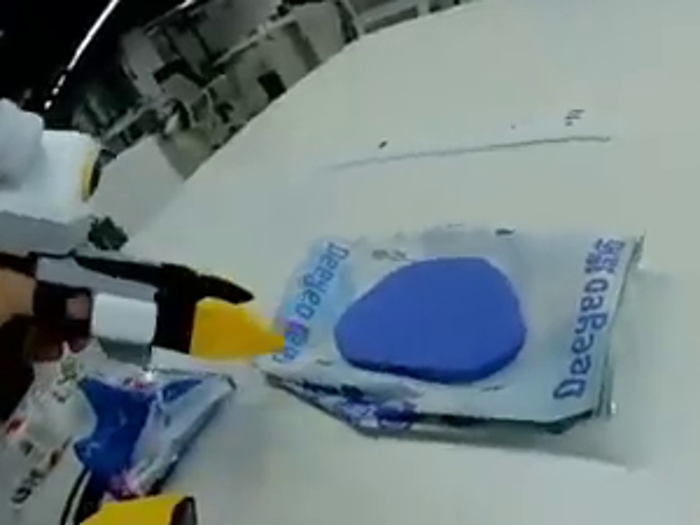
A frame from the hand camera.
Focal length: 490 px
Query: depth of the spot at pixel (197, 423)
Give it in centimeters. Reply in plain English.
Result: The spot at pixel (197, 423) lies at roughly 29.6 cm from the camera.
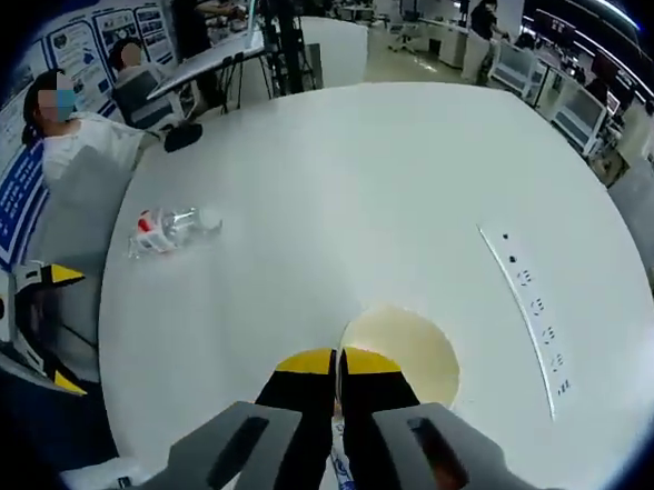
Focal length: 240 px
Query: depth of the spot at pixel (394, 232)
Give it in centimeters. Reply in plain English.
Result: The spot at pixel (394, 232) lies at roughly 26.1 cm from the camera.
